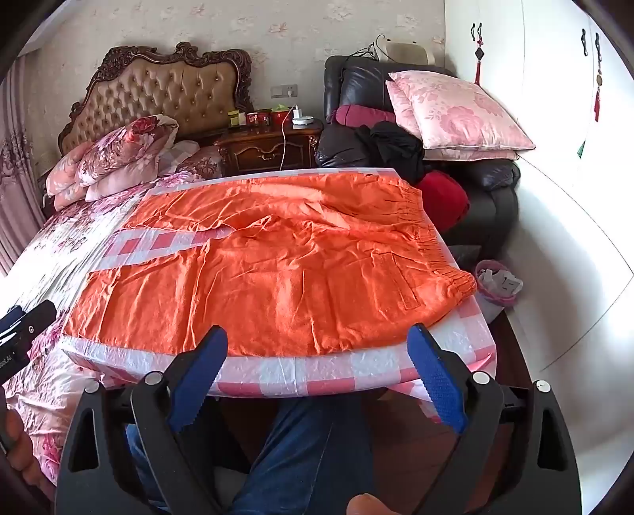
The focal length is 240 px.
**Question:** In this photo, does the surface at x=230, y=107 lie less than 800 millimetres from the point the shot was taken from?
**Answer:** no

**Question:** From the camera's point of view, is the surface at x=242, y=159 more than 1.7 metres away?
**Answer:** no

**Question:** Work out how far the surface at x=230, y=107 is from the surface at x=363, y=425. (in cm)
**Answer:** Just about 173.5 centimetres.

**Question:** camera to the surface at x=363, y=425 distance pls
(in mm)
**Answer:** Depth: 331 millimetres.

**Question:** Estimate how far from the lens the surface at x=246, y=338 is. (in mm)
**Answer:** Roughly 309 millimetres from the viewpoint.

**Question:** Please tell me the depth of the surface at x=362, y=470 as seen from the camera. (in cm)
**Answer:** Roughly 24.4 centimetres from the viewpoint.

